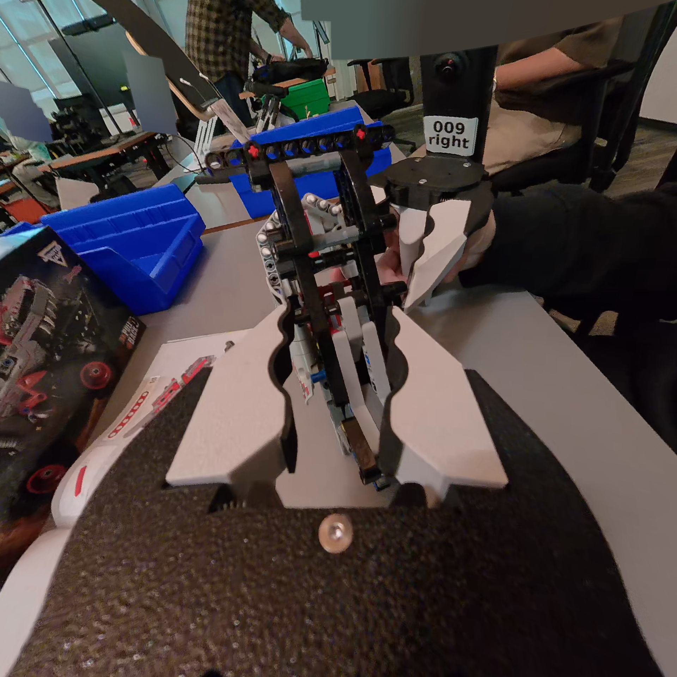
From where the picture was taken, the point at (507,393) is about 21.5 cm away.
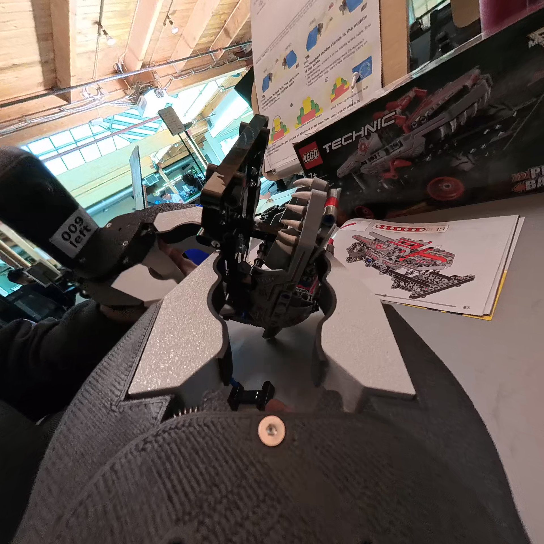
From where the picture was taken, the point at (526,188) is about 21.9 cm away.
